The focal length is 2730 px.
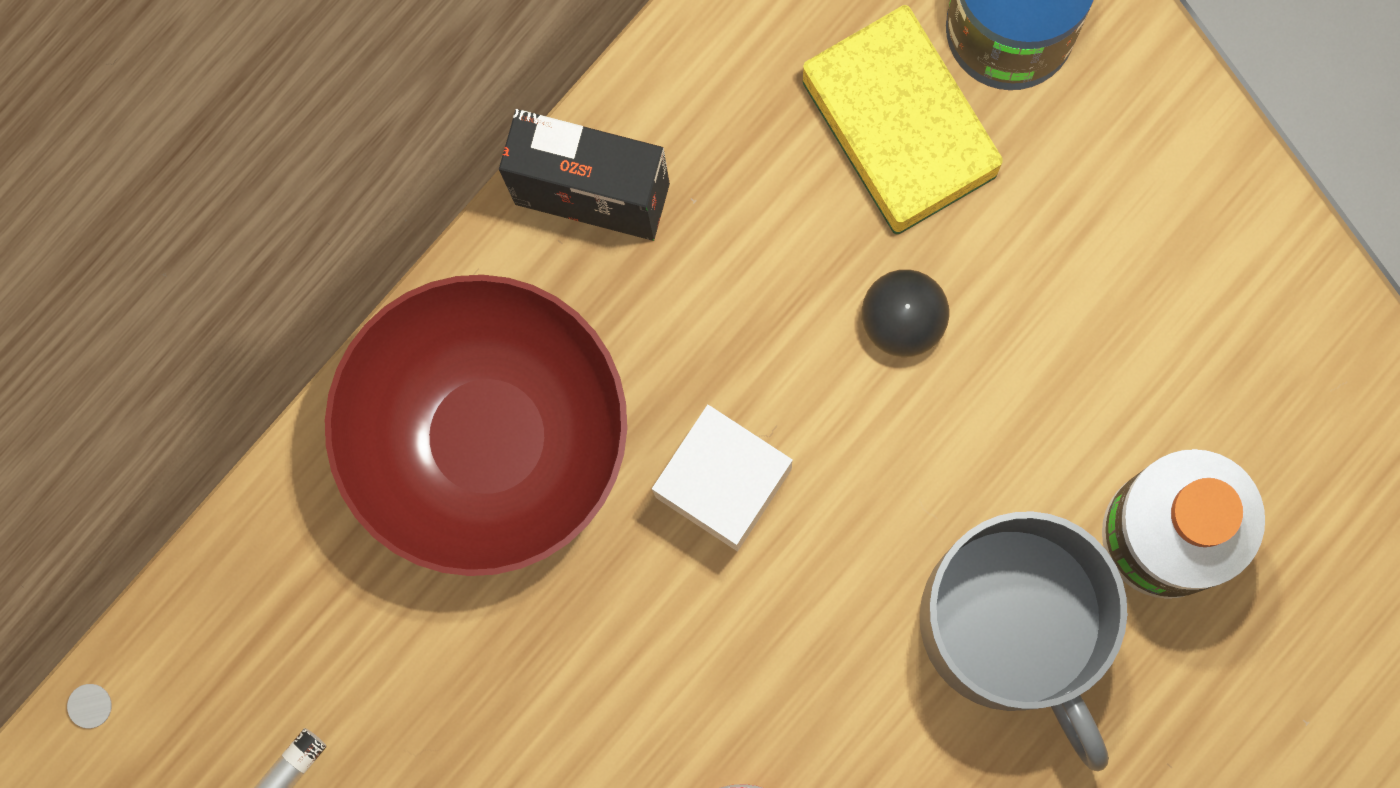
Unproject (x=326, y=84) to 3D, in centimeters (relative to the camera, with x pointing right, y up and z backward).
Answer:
(-30.7, 25.4, -224.4)

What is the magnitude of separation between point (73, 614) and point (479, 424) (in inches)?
37.38

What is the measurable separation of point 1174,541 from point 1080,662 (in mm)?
120

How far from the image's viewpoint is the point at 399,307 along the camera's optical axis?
1306 mm

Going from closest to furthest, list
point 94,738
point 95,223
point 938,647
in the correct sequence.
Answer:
point 938,647
point 94,738
point 95,223

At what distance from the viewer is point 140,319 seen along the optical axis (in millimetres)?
2223

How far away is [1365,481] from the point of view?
52.57 inches

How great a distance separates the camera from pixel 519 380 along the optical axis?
1.347m

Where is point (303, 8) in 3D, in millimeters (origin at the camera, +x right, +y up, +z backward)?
(-327, 318, -2253)

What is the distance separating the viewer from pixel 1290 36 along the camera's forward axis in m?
1.352

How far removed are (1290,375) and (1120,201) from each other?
119mm

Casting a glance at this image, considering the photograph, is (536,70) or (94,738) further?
(536,70)

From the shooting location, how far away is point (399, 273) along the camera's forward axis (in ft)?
7.292

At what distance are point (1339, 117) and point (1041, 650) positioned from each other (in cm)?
30.1

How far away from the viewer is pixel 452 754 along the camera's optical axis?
1.329 meters

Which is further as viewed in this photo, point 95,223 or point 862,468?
point 95,223

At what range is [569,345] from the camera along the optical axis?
1325mm
